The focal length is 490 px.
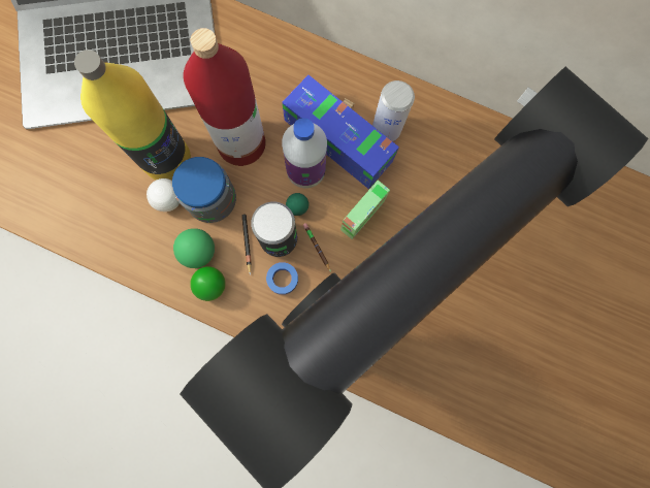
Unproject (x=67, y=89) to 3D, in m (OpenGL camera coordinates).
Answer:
(-0.466, 0.280, -0.887)

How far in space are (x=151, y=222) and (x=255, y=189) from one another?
0.622ft

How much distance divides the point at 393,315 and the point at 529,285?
0.53 meters

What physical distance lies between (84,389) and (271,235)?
0.97m

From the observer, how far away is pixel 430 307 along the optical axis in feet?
1.41

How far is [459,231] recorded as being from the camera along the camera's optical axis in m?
0.43

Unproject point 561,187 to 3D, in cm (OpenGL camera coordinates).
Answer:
(22.9, 5.5, -47.4)

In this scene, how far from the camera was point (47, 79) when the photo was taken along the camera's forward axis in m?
0.89

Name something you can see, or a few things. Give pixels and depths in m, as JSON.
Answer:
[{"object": "ball", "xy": [162, 195], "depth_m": 0.808}, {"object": "box", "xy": [342, 131], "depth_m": 0.820}, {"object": "bottle", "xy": [304, 153], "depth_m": 0.738}, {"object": "laptop", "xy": [117, 39], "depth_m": 0.908}]

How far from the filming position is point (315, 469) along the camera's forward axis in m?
1.34

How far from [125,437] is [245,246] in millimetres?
839

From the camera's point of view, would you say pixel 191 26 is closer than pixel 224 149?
No

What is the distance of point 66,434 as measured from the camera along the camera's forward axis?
1348 mm

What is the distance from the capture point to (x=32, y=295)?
55.86 inches

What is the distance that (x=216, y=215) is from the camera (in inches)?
32.09

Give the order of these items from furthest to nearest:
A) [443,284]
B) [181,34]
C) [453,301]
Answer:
1. [181,34]
2. [453,301]
3. [443,284]

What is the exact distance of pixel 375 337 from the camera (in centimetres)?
40.5

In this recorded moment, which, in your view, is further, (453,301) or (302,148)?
(453,301)
